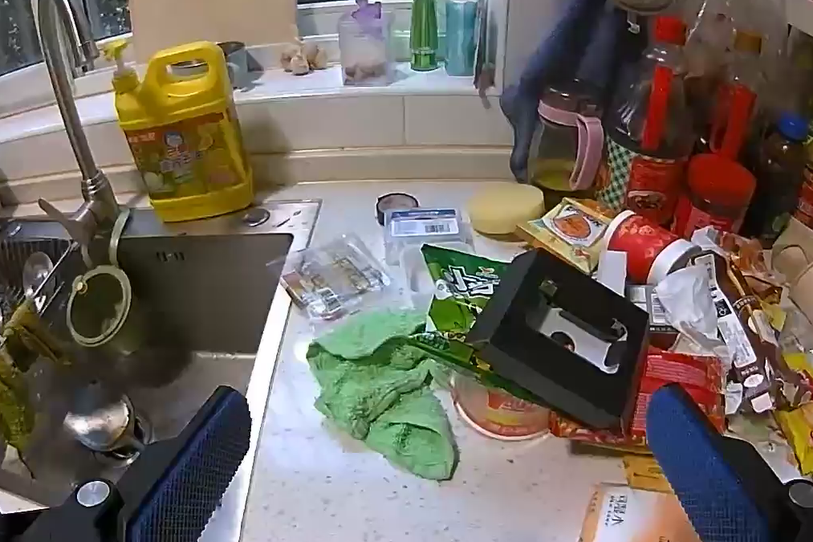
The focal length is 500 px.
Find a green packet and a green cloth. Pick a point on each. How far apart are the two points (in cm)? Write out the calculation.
Green packet: pixel (467, 279), depth ~ 36.1 cm
Green cloth: pixel (373, 376), depth ~ 38.6 cm
Difference in the image plane ~ 10.9 cm
Depth difference = 38.6 - 36.1 = 2.5 cm
Straight-line distance = sqrt(difference in the image plane**2 + depth difference**2) = sqrt(10.9**2 + 2.5**2) = 11.2 cm
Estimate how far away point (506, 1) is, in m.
0.52
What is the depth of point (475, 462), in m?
0.35
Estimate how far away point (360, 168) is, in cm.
64.6
